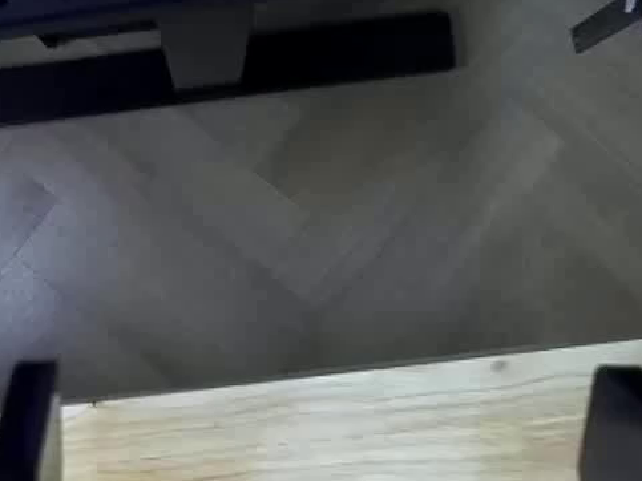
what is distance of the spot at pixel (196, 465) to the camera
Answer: 1.8 feet.
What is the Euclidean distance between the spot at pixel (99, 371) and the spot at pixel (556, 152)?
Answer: 2.1 feet.
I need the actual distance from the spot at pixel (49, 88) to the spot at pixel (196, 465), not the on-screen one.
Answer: 2.5 feet.
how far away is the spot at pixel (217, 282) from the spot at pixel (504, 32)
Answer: 1.5 feet.
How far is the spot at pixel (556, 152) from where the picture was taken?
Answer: 4.2 feet.
